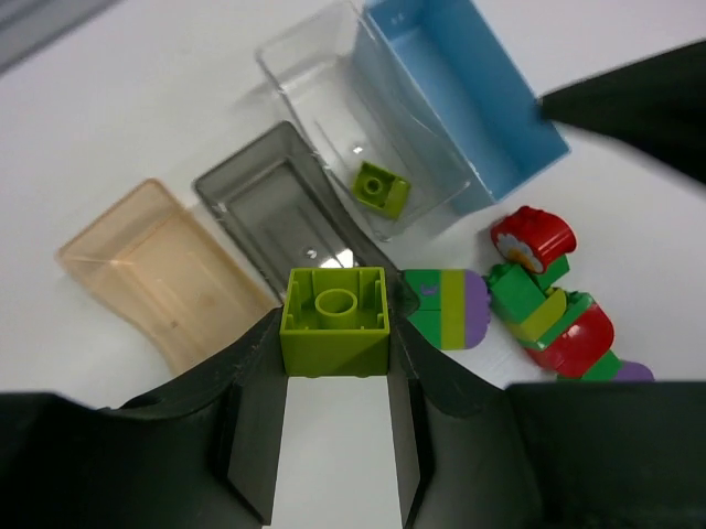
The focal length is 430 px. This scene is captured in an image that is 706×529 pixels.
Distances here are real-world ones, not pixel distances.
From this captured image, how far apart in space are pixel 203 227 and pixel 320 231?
0.307 ft

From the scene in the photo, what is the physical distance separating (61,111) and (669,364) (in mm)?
564

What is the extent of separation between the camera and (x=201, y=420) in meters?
0.06

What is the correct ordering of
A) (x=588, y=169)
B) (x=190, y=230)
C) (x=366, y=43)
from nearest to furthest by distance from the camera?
(x=366, y=43), (x=190, y=230), (x=588, y=169)

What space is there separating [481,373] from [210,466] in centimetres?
33.8

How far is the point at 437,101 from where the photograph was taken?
37.2 cm

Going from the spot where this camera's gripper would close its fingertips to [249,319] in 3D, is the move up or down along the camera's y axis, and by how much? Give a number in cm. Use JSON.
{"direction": "down", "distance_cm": 2.5}

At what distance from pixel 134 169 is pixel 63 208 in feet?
0.20

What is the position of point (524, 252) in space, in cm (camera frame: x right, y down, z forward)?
(13.1, -0.9, 33.8)

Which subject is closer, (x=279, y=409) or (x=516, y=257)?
(x=279, y=409)

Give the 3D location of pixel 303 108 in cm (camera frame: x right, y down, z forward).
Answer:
(-4.4, -13.1, 36.0)

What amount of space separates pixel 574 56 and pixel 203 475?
1.501ft

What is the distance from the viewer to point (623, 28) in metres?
0.40

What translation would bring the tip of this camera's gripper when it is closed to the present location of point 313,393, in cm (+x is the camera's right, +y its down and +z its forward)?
(-2.9, 8.7, 20.3)

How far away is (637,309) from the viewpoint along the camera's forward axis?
39.3 centimetres

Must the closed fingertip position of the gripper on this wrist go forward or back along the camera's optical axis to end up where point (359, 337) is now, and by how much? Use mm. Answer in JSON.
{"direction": "back", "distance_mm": 25}

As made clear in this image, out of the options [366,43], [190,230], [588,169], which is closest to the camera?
[366,43]

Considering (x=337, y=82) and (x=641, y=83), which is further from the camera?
(x=337, y=82)

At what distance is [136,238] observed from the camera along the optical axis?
335 millimetres

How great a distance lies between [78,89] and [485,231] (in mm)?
351

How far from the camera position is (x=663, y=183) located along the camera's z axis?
0.40 meters

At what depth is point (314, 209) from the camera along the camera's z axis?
1.174 ft

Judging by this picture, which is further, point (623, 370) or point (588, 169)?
point (588, 169)

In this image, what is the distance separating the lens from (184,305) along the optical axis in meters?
0.34

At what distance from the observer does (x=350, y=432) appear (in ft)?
1.16

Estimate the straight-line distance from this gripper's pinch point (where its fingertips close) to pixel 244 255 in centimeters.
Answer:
21.3

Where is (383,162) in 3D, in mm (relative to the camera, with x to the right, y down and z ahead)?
(22, -87, 367)
